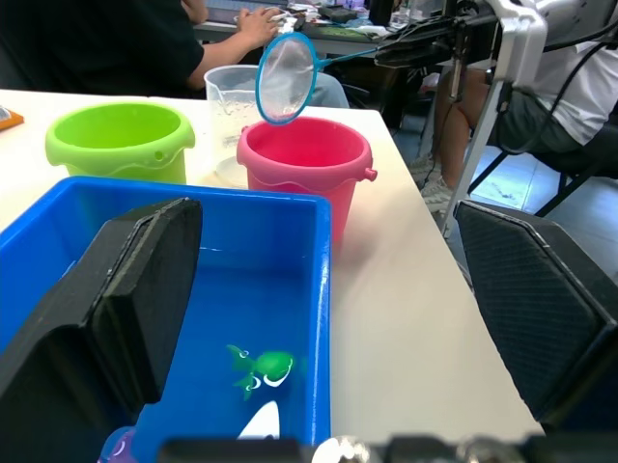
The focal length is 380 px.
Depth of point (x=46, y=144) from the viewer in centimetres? 29.8 cm
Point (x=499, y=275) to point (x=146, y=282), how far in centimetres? 6.9 cm
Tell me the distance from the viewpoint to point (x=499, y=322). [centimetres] 8.0 cm
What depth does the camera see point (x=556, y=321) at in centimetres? 6.3 cm
